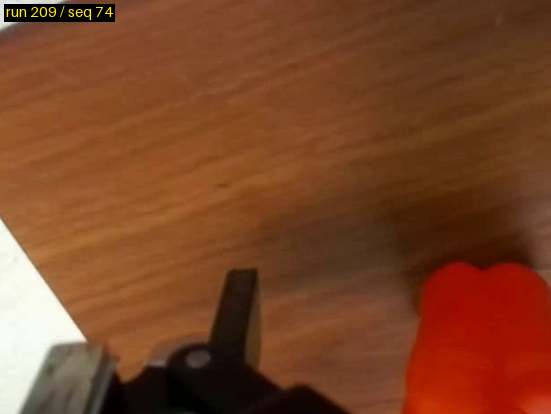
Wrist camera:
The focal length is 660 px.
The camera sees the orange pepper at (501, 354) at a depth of 15.6 cm.
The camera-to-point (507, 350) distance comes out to 15.6 cm.
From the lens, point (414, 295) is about 20.7 cm away.
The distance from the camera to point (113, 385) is 11.0 cm.
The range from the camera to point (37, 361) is 130.6 cm.
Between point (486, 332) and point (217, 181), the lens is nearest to point (486, 332).
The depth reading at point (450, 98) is 17.4 cm.
